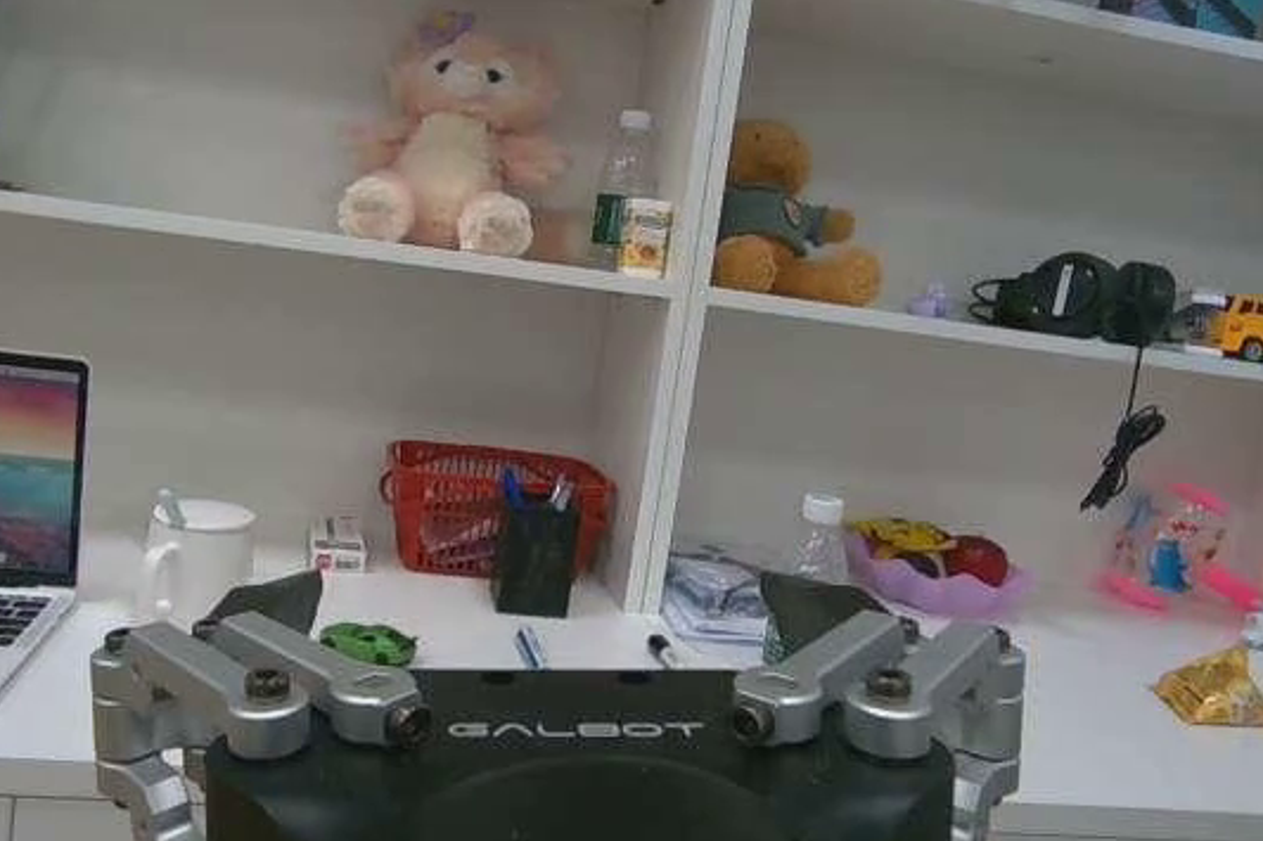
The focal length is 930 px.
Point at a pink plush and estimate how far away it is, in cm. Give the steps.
Position in the image: (475, 95)
Opposite edges: (394, 119), (549, 189)
Span in pixels = √((549 - 394)² + (189 - 119)²) = 170 px
True span ≈ 18.8 cm
Distance = focal length × true span / span in pixels = 930 × 18.8 / 170 = 102.8 cm
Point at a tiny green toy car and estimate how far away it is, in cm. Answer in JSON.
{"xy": [375, 643], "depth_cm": 75.5}
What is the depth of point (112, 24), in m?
1.04
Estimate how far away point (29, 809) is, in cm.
56.3
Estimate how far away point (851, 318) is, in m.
0.96
